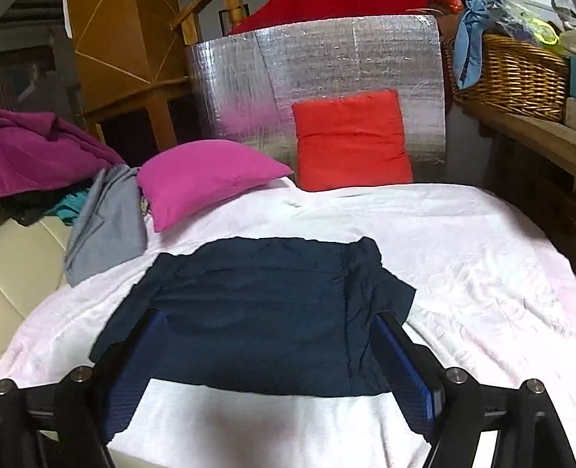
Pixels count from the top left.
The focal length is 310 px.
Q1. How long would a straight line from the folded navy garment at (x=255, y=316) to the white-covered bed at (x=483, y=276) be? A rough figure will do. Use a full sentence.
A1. The folded navy garment at (x=255, y=316) and the white-covered bed at (x=483, y=276) sit about 17 inches from each other.

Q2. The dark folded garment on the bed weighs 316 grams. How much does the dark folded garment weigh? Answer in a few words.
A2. 316 grams

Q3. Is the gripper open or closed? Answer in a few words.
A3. It is open.

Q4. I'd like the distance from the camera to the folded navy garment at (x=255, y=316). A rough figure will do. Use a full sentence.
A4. In camera coordinates, the folded navy garment at (x=255, y=316) has a depth of 17 inches.

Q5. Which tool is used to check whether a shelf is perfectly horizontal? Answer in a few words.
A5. A spirit level

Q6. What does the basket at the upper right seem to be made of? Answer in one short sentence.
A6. It seems to be made of woven wicker.

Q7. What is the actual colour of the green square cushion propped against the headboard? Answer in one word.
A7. Red

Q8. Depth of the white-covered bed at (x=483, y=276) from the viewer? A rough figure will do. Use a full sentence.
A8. Along the camera's viewing axis, the white-covered bed at (x=483, y=276) is 19 inches out.

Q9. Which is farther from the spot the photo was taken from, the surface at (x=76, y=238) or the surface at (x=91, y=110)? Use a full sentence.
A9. Out of the surface at (x=76, y=238) and the surface at (x=91, y=110), the one further from the camera is the surface at (x=91, y=110).

